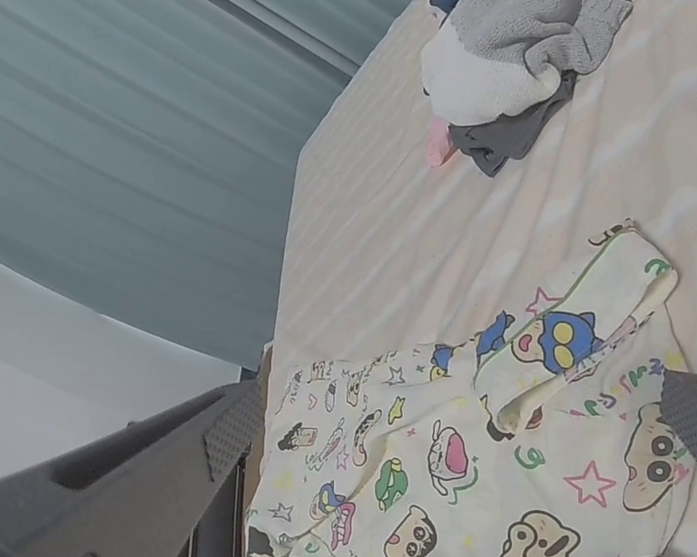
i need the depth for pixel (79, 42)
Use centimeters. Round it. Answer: approximately 126 centimeters
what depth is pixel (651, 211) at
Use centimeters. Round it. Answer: approximately 22 centimeters
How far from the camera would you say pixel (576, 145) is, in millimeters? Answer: approximately 289 millimeters
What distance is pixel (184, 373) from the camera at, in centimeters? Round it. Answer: approximately 218 centimeters
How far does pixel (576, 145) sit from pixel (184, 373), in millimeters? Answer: approximately 2213 millimeters
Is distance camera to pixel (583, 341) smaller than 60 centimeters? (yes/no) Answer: yes
